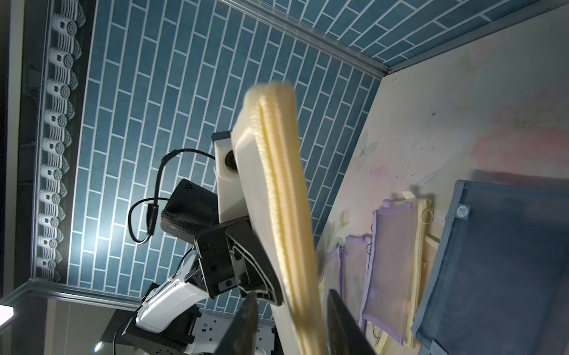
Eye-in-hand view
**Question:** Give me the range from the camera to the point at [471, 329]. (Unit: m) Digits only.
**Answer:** 0.239

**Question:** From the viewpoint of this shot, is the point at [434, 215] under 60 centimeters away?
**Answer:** Yes

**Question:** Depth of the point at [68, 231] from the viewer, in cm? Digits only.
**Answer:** 66.8

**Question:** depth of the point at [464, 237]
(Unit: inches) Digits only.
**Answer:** 10.6

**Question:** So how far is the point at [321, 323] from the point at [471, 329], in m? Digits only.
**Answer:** 0.276

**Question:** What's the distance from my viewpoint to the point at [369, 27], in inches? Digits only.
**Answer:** 18.7

